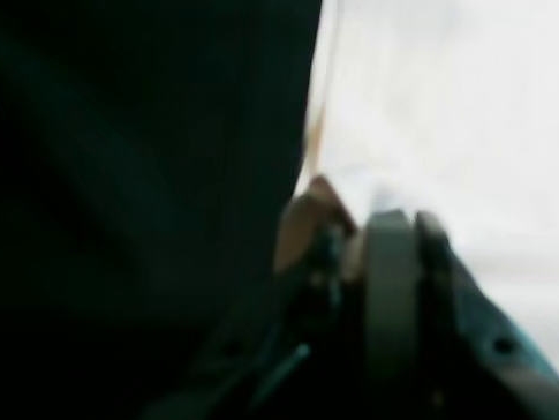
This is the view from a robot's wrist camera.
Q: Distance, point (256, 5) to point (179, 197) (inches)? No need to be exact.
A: 5 inches
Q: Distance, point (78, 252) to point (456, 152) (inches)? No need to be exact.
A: 6 inches
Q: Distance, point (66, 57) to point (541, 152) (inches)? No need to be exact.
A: 9 inches
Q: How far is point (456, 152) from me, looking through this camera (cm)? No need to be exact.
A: 27 centimeters
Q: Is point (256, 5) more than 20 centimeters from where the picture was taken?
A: yes
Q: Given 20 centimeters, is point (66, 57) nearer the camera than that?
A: no
